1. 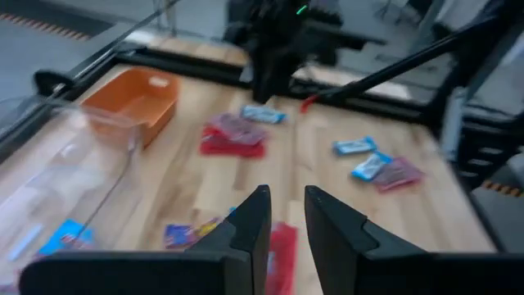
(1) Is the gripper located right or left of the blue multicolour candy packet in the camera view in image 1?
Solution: left
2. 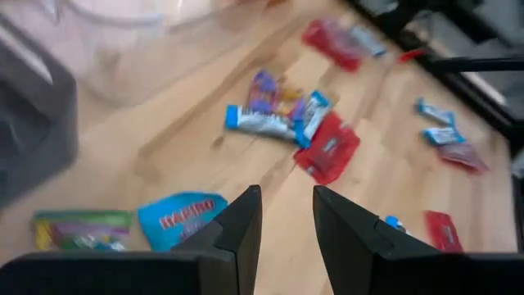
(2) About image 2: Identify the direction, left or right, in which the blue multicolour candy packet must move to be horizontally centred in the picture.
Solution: right
